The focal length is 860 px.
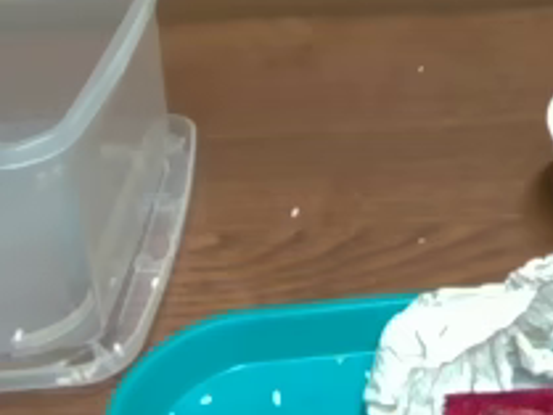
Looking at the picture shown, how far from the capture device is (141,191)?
40.3cm

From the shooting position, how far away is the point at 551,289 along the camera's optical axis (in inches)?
11.53

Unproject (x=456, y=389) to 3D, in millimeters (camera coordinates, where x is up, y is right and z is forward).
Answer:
(-59, 59, 281)

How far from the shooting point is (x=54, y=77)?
459 mm

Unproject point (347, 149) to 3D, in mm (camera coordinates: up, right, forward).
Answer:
(32, 39, 463)

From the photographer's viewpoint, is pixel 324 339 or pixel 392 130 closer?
pixel 324 339

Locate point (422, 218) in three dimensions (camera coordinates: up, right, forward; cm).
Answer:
(-0.5, 6.9, 40.5)

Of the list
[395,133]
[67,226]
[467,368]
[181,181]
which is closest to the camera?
[467,368]

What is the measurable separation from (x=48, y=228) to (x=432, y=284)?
0.157 m

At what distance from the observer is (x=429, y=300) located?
30.7 centimetres

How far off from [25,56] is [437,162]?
217 millimetres

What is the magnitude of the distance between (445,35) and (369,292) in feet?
0.848

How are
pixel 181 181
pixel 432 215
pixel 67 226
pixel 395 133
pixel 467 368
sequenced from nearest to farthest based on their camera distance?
1. pixel 467 368
2. pixel 67 226
3. pixel 432 215
4. pixel 181 181
5. pixel 395 133

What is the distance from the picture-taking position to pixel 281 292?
0.376 m

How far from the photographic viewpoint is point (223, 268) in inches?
15.52

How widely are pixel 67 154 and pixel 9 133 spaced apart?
207mm

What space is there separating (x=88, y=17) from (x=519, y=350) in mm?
265

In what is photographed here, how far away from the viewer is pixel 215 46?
1.921ft

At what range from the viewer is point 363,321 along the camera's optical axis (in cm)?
33.2

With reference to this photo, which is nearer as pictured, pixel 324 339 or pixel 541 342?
pixel 541 342

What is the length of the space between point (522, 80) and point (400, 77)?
74 millimetres

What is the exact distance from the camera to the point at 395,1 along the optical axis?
59.9cm
